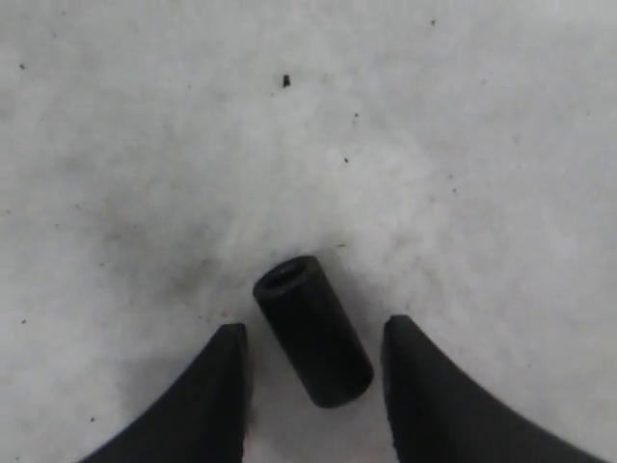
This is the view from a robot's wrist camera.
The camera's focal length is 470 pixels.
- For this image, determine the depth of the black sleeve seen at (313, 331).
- 0.11 m
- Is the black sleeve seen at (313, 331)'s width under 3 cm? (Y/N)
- Y
